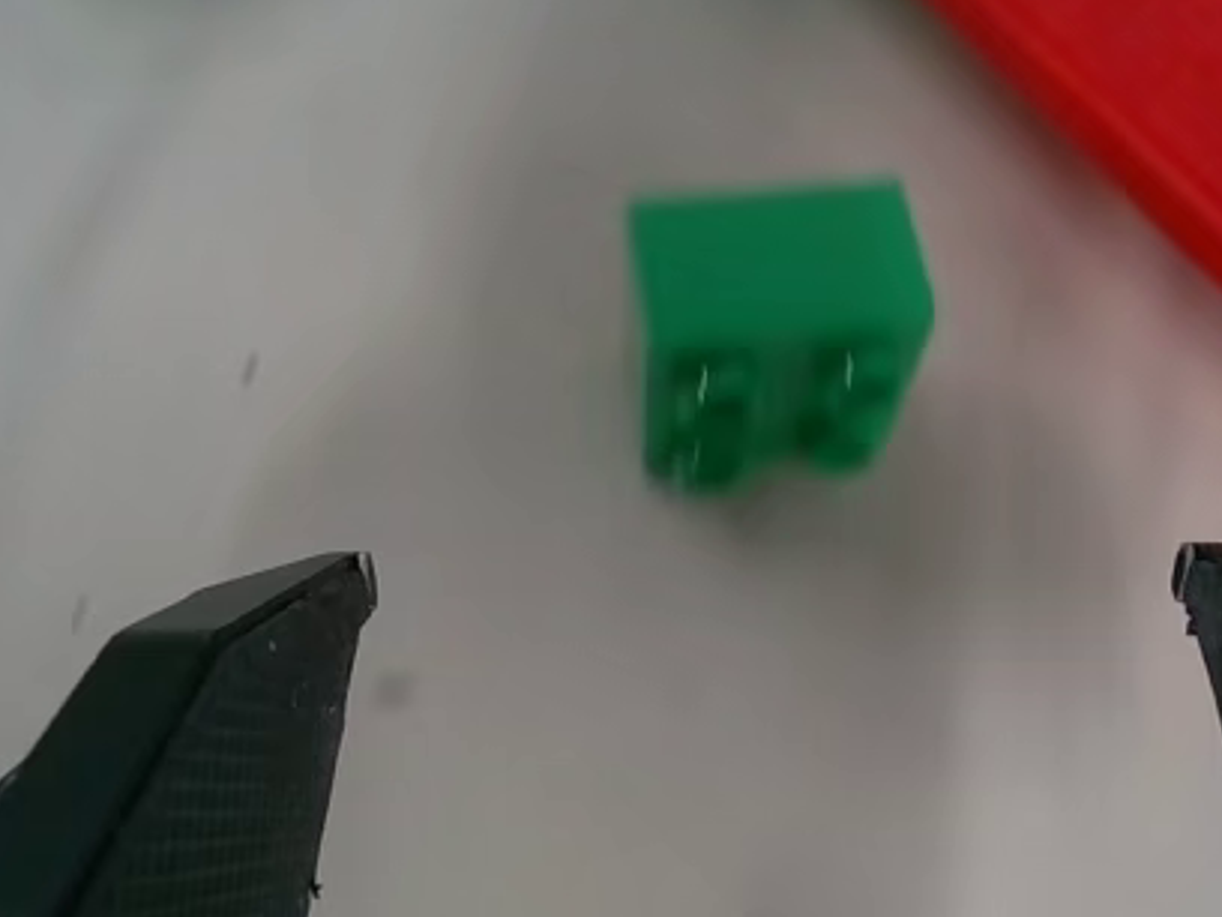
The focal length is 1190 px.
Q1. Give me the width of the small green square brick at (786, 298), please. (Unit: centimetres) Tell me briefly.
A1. I'd estimate 2.8cm.

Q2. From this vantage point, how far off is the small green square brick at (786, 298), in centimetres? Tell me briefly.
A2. Looks like 11.7cm.

